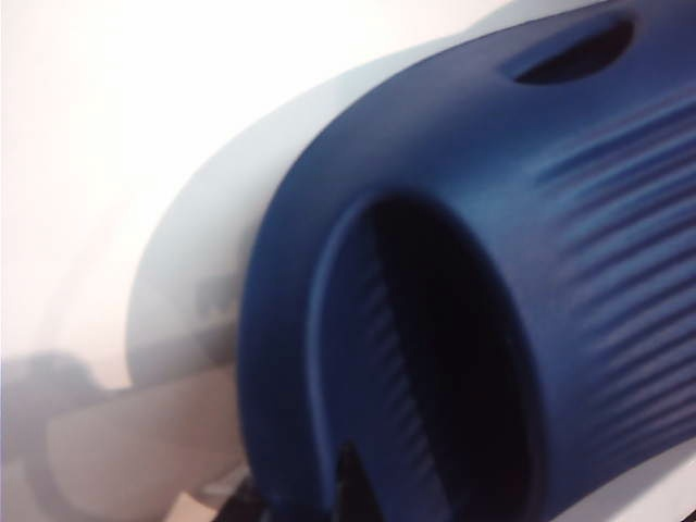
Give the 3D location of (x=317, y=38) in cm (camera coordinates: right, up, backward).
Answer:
(-1.1, 5.9, -13.1)

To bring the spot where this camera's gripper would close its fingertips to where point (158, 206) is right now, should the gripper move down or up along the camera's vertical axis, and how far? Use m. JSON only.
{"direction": "up", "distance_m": 0.052}

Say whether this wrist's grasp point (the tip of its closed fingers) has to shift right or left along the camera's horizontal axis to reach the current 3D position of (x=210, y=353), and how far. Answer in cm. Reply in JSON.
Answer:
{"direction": "left", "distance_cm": 3.1}

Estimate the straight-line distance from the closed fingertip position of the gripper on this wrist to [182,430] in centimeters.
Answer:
5.6

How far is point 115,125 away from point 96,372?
6.0 cm

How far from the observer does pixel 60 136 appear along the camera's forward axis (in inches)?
4.31

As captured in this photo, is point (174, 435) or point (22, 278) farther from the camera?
point (174, 435)

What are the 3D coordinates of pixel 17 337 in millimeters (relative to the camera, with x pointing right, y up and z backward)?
(-77, -17, -113)

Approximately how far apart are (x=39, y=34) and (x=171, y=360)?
0.263ft

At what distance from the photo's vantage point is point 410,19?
14.2 centimetres

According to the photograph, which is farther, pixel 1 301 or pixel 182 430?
pixel 182 430

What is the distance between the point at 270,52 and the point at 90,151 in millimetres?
50

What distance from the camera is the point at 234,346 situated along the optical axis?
0.136 metres

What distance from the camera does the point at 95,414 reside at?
12.4 centimetres

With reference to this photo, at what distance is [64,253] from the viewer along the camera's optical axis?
0.375ft

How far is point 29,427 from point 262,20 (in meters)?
0.114

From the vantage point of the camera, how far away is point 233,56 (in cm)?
12.3

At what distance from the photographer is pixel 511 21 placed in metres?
0.158

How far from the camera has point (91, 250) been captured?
0.383 feet

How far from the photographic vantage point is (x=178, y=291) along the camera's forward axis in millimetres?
127

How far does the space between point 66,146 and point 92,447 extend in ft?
0.243

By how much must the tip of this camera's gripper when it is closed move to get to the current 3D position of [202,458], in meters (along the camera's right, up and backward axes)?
(-0.034, -0.017, -0.044)

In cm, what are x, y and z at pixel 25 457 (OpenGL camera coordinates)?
(-8.0, -4.7, -11.8)

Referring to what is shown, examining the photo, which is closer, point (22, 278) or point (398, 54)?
point (22, 278)
